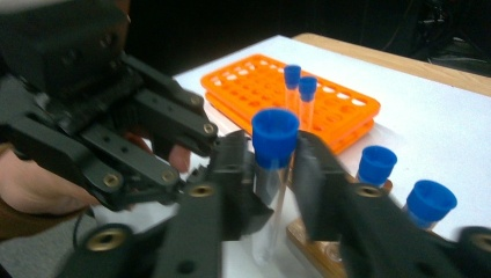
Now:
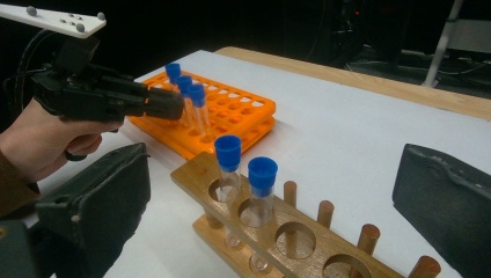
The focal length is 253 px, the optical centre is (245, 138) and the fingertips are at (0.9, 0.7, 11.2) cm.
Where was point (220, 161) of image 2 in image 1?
[367, 175]
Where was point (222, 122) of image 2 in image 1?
[318, 119]
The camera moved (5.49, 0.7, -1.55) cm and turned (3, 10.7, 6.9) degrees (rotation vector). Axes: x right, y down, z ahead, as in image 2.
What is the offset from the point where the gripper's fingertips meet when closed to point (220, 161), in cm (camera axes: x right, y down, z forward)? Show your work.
In image 1: (367, 175)
Lens distortion: small
Without the rotation = (367, 175) rotated by (-3, -10.7, -6.9) degrees = (318, 174)
Disparity in x = 318 - 220 = 98 px
Pixels from centre = 318 - 245 = 73 px
Depth = (focal length * move right - pixels from centre * move ahead) / disparity = (253 * 5.49 - 73 * (-1.55)) / 98 = (1388.97 - (-113.15)) / 98 = 1502.12 / 98 = 15.3 cm
Right of the camera = (x - centre x) * depth / focal length = (220 - 245) * 15.3 / 253 = -1.5 cm
Down from the camera = (y - centre y) * depth / focal length = (161 - 138) * 15.3 / 253 = 1.4 cm
From the fingertips = (right, down, depth) - fingertips = (-1.5, 1.4, 15.3) - (0.9, 0.7, 11.2) = (-2.4, 0.7, 4.1) cm
Would the fingertips close on that exact spot? no
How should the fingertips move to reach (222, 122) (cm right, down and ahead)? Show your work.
In image 1: (318, 119)
Lens distortion: small
Without the rotation = (318, 119) rotated by (-3, -10.7, -6.9) degrees = (267, 127)
Disparity in x = 267 - 222 = 45 px
Pixels from centre = 267 - 245 = 22 px
Depth = (focal length * move right - pixels from centre * move ahead) / disparity = (253 * 5.49 - 22 * (-1.55)) / 45 = (1388.97 - (-34.1)) / 45 = 1423.07 / 45 = 31.6 cm
Right of the camera = (x - centre x) * depth / focal length = (222 - 245) * 31.6 / 253 = -2.9 cm
Down from the camera = (y - centre y) * depth / focal length = (122 - 138) * 31.6 / 253 = -2.0 cm
From the fingertips = (right, down, depth) - fingertips = (-2.9, -2.0, 31.6) - (0.9, 0.7, 11.2) = (-3.8, -2.7, 20.4) cm
Would the fingertips close on that exact spot? no
